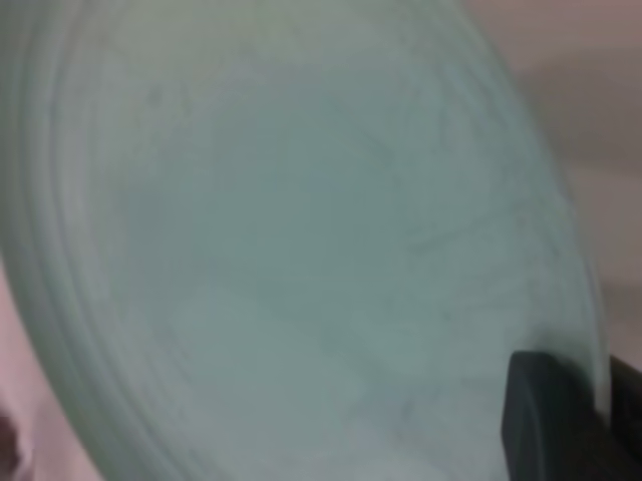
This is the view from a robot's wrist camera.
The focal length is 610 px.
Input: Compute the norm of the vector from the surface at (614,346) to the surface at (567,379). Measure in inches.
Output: 1.8 in
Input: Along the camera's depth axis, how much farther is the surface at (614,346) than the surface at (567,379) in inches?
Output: 1.5 in
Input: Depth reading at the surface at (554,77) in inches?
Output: 6.1 in
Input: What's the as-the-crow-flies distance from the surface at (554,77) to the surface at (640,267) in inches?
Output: 2.0 in
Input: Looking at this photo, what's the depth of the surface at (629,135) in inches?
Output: 5.6 in
